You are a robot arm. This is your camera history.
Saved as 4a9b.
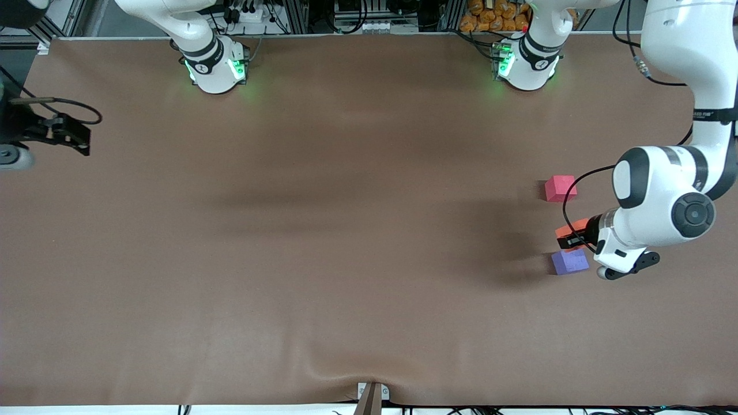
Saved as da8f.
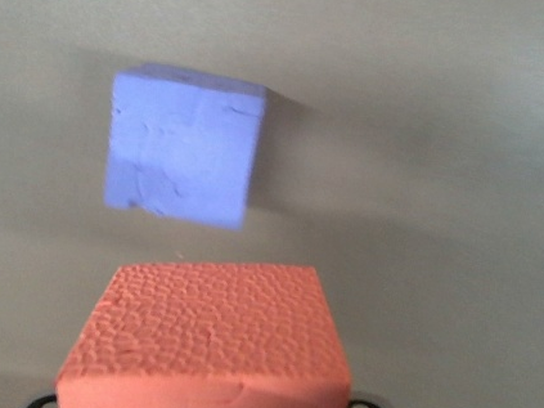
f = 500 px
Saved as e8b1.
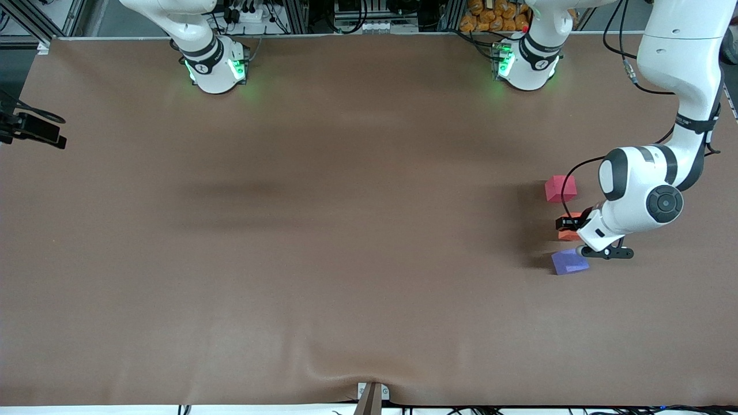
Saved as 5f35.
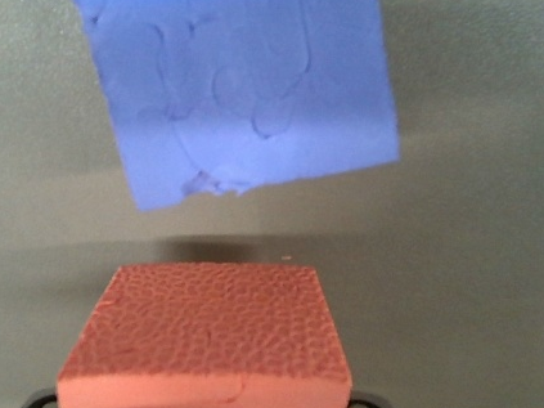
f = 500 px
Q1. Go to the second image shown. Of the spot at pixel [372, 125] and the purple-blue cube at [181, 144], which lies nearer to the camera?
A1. purple-blue cube at [181, 144]

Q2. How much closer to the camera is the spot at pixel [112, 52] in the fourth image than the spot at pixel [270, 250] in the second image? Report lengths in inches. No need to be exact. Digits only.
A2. 7

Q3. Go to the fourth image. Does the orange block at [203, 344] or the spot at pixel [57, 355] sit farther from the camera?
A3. spot at pixel [57, 355]

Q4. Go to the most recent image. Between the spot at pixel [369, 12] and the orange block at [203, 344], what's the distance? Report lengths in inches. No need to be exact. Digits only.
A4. 3

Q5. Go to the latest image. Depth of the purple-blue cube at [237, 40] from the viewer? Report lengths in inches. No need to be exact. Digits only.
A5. 4

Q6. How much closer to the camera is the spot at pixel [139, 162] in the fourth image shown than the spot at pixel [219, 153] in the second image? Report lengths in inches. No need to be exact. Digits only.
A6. 4

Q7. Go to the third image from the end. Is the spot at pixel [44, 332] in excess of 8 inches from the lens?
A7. yes

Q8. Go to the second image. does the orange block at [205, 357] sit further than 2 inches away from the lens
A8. yes

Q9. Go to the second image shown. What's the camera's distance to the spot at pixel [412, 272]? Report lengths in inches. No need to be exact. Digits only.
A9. 11

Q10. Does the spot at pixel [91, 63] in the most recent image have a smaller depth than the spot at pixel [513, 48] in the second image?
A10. yes

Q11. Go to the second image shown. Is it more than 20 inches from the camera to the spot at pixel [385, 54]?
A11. no

